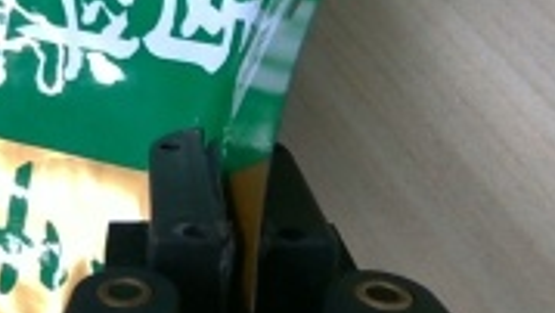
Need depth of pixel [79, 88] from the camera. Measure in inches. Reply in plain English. Estimated at 4.9 inches.
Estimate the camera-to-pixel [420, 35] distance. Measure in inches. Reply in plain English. Its depth is about 4.7 inches.
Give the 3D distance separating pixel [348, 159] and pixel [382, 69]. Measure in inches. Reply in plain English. It's about 0.6 inches.
